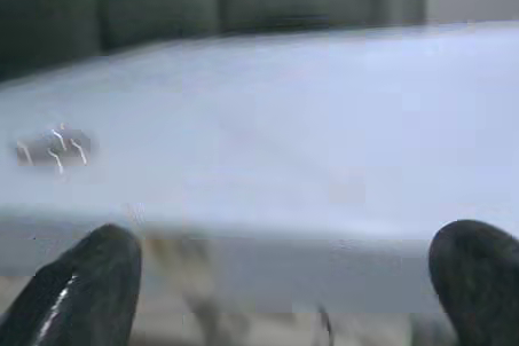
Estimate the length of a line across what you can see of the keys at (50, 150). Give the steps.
Physical size ≈ 4.6 cm
Endpoints: (18, 159), (90, 141)
Apparent size = sqrt((90 - 18)^2 + (159 - 141)^2) = 74 px
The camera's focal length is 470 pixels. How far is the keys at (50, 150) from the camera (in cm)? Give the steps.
Depth = focal length * physical size / apparent size = 470 * 4.6 / 74 = 29.2 cm
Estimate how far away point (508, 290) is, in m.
0.075
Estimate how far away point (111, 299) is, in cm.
8.0
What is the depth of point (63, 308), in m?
0.065
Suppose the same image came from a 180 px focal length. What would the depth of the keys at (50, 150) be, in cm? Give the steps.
Depth = focal length * physical size / apparent size = 180 * 4.6 / 74 = 11.2 cm
